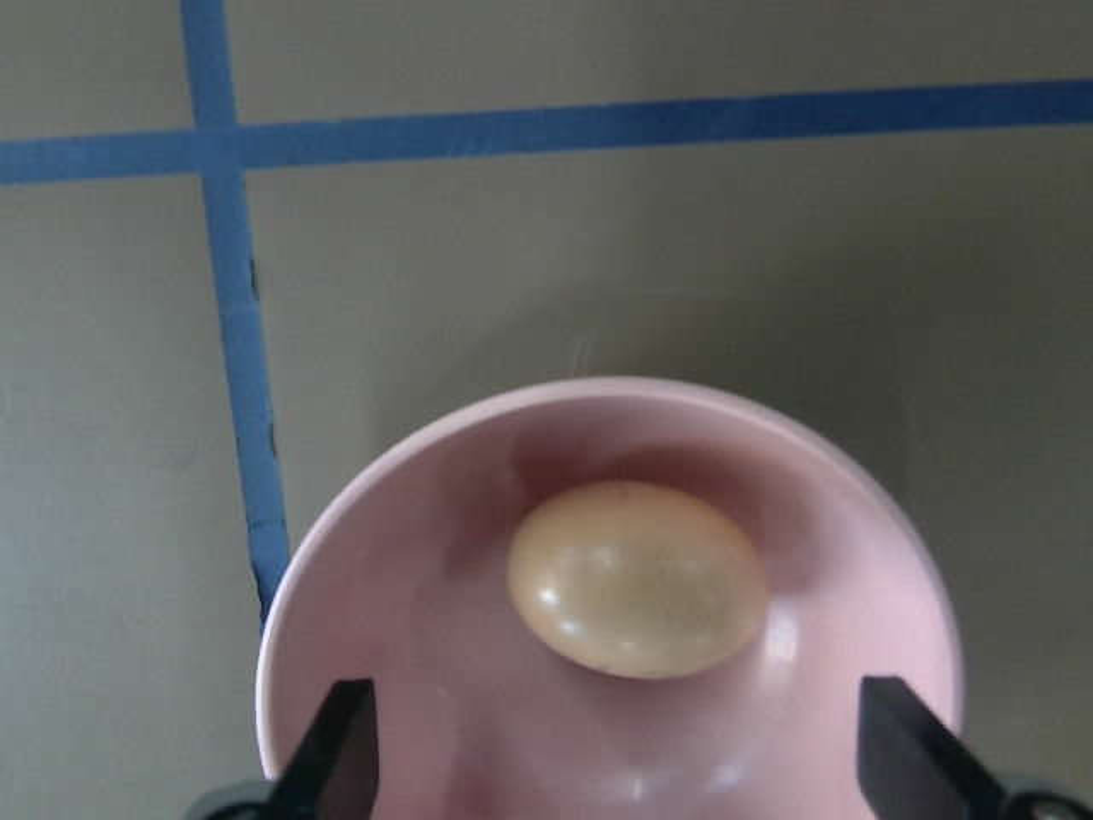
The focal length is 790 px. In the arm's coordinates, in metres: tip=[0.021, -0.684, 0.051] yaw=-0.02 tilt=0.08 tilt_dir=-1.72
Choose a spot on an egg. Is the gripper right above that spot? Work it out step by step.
Egg: pixel (636, 576)
Going straight down, the gripper lands at: (609, 669)
Offset right in the picture: about 0.006 m
Offset up in the picture: about 0.022 m
Picture right, in the arm's axes = (cos(yaw), sin(yaw)) = (cos(-0.02), sin(-0.02)) = (1.000, -0.020)
Picture up, in the arm's axes = (-sin(yaw), cos(yaw)) = (0.020, 1.000)
Move = offset right * picture right + offset up * picture up = 0.006 * (1.000, -0.020) + 0.022 * (0.020, 1.000) = (0.006, 0.022) m
Goal = tip + move = (0.021, -0.684) + (0.006, 0.022) = (0.027, -0.662) m
Length of the move = sqrt(0.006^2 + 0.022^2) = 0.023 m
Lined up (within 0.02 m)? 0.023 >= 0.02, so no
